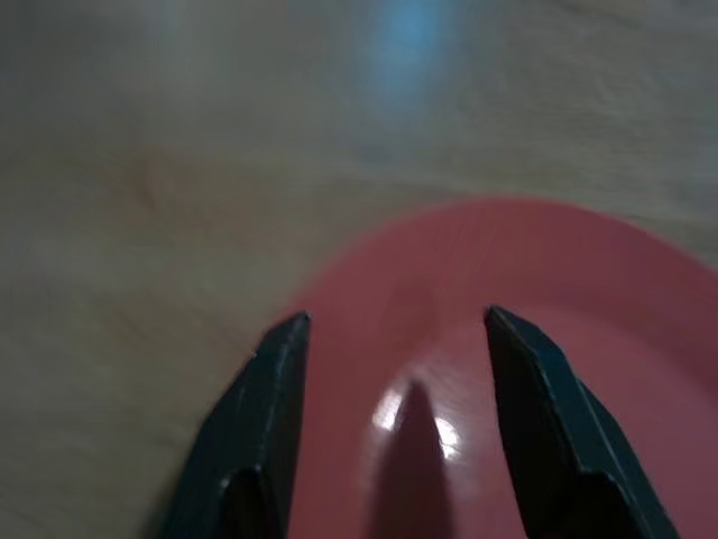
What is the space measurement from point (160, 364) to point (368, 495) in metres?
0.061

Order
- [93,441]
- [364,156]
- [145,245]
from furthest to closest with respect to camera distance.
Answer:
1. [364,156]
2. [145,245]
3. [93,441]

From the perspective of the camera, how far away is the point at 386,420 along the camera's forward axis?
11.3cm

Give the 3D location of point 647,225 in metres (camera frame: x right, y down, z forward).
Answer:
(0.112, -0.018, 0.179)

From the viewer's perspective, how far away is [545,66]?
22.2 cm

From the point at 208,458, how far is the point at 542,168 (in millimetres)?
166

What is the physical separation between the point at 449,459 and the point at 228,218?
95mm

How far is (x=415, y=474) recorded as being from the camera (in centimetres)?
10.9

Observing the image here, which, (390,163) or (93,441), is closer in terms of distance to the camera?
(93,441)

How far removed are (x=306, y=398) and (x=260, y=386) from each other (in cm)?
3.6

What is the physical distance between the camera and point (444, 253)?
0.453 feet

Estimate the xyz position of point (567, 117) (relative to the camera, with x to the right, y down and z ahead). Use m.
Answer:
(0.092, -0.069, 0.206)

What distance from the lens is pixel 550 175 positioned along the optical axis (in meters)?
0.183

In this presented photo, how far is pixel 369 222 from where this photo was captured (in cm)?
15.1

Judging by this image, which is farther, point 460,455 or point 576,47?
point 576,47

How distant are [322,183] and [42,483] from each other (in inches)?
4.34

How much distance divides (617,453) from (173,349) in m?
0.102

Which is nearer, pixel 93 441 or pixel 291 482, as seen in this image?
pixel 291 482

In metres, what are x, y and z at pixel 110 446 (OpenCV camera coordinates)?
(-0.058, 0.041, 0.105)

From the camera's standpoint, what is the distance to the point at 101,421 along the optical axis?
0.352 ft

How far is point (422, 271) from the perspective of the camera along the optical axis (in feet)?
0.449

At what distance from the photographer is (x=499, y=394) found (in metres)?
0.094

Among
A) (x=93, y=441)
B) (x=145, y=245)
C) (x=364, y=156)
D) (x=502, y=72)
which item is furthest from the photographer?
(x=502, y=72)
